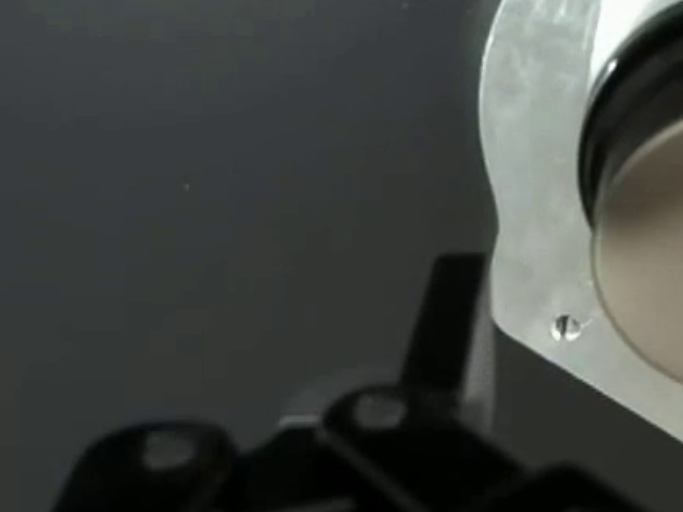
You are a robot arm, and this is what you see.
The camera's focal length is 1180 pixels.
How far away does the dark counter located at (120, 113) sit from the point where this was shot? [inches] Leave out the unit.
13.8
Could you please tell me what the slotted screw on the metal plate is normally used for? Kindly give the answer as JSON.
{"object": "slotted screw", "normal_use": "fastening parts together"}
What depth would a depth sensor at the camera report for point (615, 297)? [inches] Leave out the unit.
7.3
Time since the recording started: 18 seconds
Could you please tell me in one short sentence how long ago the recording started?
The recording started 18 seconds ago.
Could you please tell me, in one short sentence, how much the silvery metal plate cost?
I'm sorry, but the photo doesn't show what the plate cost.
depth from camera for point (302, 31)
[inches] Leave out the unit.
12.7
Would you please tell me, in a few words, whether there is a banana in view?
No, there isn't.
